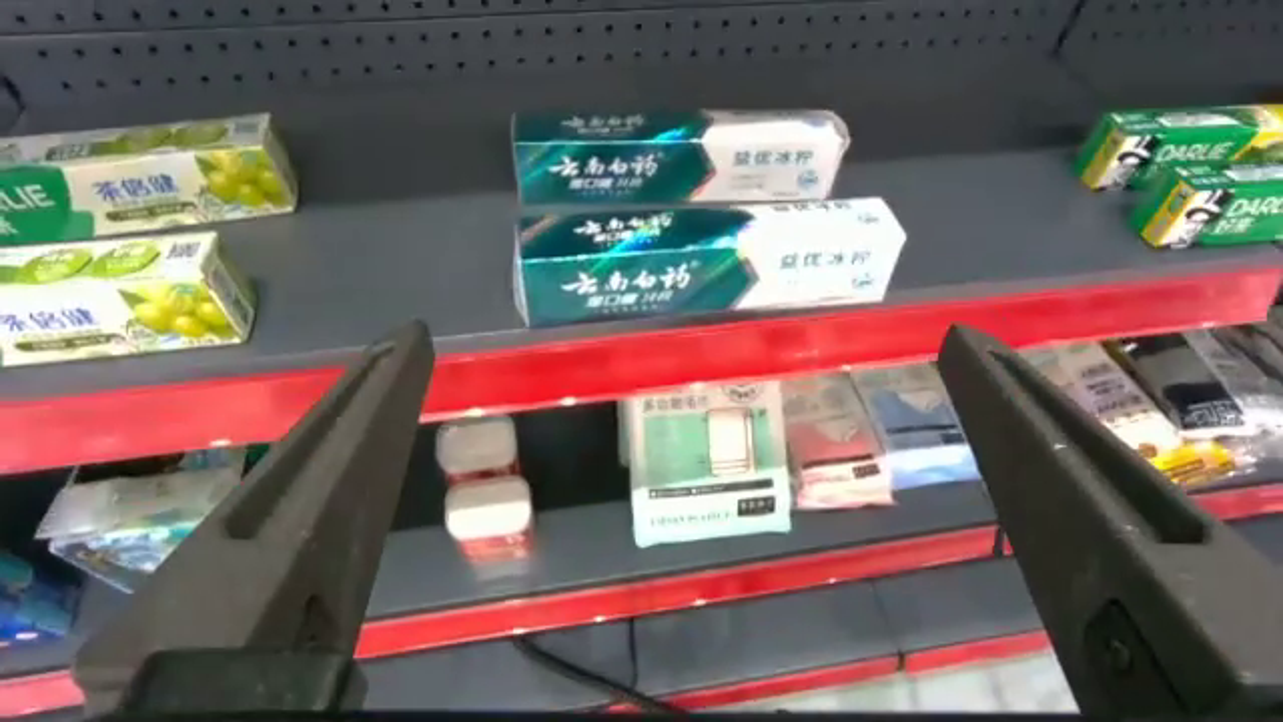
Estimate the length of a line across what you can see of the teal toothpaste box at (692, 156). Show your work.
True span ≈ 21.5 cm
Endpoints: (516, 160), (842, 154)
Apparent span = √((842 - 516)² + (160 - 154)²) = 326 px
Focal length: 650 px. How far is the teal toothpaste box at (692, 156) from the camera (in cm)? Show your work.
Distance = focal length · true span / apparent span = 650 · 21.5 / 326 = 42.9 cm
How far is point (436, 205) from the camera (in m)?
0.432
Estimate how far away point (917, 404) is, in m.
0.796
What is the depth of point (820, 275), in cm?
37.4
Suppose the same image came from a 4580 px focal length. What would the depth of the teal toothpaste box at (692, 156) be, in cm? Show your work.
Distance = focal length · true span / apparent span = 4580 · 21.5 / 326 = 302.1 cm
